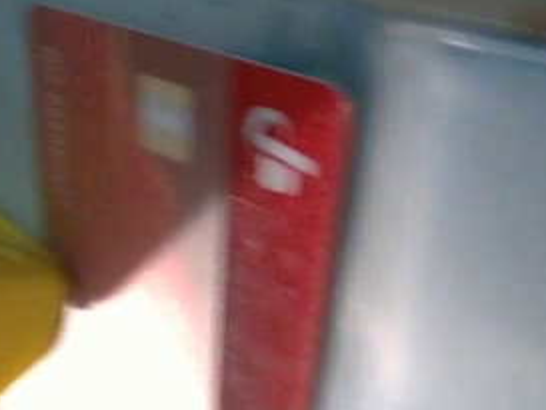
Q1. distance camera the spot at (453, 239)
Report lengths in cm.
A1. 9.0 cm

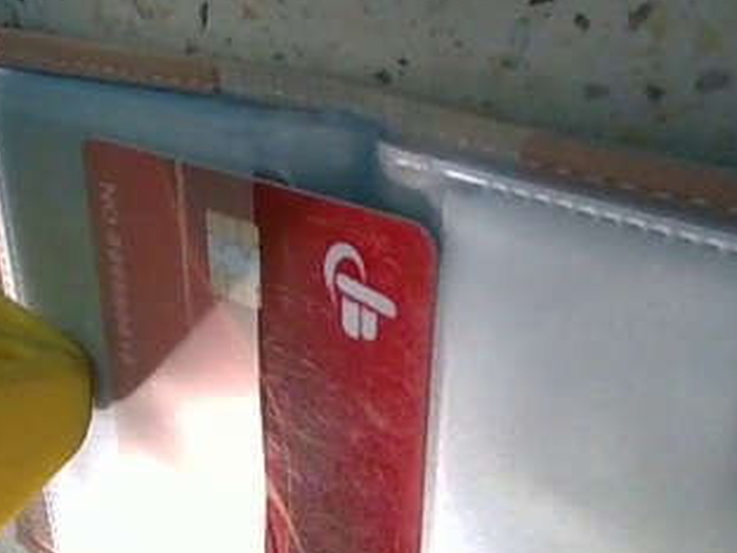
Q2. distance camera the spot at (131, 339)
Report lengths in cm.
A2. 12.9 cm

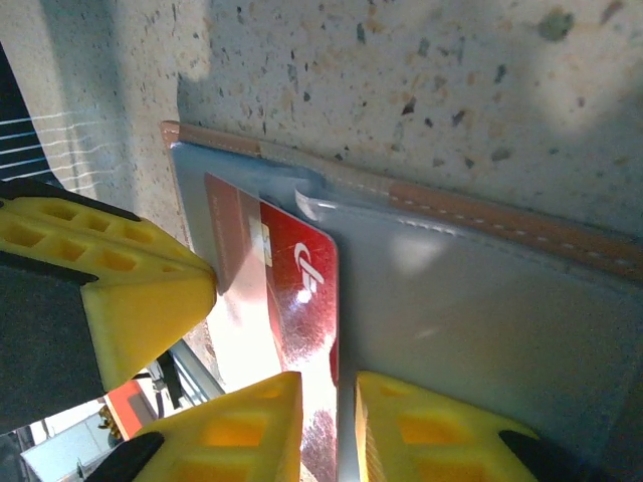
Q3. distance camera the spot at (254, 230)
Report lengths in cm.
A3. 9.8 cm

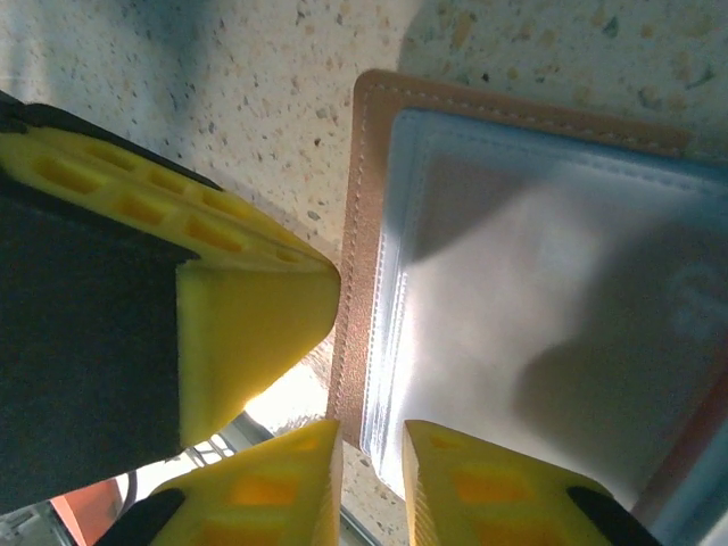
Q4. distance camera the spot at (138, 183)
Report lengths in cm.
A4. 7.9 cm

